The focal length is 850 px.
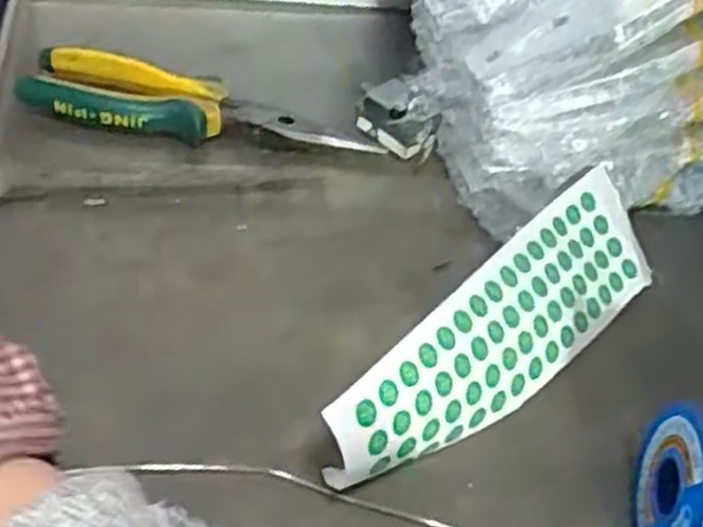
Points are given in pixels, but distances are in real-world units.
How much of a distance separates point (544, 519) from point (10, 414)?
0.690 ft

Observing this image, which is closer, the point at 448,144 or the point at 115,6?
the point at 448,144

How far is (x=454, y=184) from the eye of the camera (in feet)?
1.51

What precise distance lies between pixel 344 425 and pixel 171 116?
224mm

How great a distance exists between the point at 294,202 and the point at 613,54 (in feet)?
0.55

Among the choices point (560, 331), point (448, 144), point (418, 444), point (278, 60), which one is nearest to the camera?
point (418, 444)

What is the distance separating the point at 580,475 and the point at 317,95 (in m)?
0.29

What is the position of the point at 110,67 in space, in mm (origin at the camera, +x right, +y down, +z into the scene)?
(-137, -111, 475)

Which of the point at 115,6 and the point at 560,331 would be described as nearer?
the point at 560,331

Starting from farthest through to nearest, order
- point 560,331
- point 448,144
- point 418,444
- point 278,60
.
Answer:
point 278,60, point 448,144, point 560,331, point 418,444

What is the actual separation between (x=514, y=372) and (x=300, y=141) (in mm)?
180

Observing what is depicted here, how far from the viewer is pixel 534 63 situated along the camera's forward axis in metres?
0.41

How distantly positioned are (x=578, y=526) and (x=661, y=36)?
0.23 meters

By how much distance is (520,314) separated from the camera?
0.37m

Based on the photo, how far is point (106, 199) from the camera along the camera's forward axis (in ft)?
1.37

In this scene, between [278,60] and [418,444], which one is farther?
[278,60]

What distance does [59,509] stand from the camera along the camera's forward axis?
7.59 inches

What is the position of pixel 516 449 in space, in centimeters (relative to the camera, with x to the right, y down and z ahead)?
(6.8, 7.7, 35.5)

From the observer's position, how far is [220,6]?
0.57m

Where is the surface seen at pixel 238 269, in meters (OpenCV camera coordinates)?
(-0.054, 0.003, 0.402)

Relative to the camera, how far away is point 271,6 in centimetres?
57.4

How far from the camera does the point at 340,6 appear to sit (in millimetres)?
577

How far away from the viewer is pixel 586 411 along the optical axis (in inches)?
14.68
